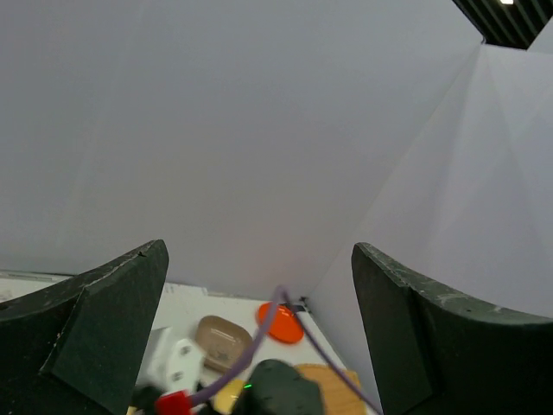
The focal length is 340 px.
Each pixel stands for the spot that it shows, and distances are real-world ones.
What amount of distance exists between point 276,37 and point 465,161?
1.939 ft

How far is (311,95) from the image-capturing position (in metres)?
0.805

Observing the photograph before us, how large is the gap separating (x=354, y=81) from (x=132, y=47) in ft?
1.679

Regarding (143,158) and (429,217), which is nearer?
(143,158)

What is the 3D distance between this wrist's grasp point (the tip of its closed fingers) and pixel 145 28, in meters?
0.605

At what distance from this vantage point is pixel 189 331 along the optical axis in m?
0.804

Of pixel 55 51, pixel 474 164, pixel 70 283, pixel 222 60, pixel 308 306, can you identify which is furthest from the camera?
pixel 308 306

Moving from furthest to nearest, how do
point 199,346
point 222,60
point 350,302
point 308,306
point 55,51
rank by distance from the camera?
point 308,306
point 350,302
point 199,346
point 222,60
point 55,51

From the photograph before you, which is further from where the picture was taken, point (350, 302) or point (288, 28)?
point (350, 302)

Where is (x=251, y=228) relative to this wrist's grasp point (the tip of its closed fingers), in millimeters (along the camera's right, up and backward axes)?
(-45, -33, -805)

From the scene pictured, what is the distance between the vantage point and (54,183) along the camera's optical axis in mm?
675

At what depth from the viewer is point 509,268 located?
76.3cm

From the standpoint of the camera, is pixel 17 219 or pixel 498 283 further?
pixel 498 283

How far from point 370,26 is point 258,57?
282 mm

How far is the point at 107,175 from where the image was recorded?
711 millimetres

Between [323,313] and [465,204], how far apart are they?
568 millimetres

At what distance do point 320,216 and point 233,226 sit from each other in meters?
0.276

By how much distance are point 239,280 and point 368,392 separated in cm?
48.8

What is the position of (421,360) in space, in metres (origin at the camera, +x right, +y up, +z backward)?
(0.036, -0.035, -0.080)

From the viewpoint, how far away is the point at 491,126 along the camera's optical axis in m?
0.866

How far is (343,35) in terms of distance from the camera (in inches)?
29.85

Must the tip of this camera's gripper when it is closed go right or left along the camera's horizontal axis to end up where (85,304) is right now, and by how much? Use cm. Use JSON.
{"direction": "left", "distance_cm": 4.2}

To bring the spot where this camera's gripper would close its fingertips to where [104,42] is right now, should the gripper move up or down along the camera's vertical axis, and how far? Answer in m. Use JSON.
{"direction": "up", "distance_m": 0.309}

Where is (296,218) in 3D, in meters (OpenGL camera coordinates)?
(0.079, -0.022, -1.003)

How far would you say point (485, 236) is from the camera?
818 mm

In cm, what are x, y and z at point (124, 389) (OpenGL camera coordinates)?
(-4.7, -5.8, -10.9)

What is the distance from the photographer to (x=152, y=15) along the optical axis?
23.38 inches
